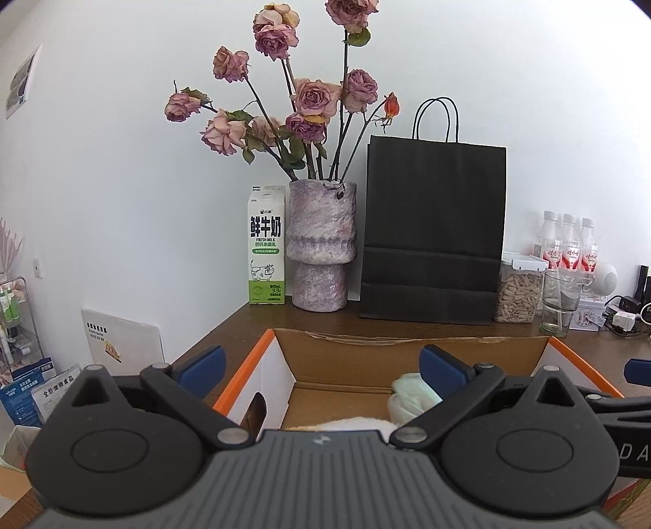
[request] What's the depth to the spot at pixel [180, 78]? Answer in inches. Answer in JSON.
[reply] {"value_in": 25.1}
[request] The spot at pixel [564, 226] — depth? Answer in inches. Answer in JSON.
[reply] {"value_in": 20.7}
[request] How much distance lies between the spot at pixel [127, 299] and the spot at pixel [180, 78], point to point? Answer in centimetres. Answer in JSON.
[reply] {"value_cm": 68.0}
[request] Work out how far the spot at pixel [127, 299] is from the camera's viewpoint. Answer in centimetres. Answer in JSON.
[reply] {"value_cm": 82.1}
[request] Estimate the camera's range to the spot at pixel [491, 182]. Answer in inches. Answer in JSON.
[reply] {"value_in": 18.3}
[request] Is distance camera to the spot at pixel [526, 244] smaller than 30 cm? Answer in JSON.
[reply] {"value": false}
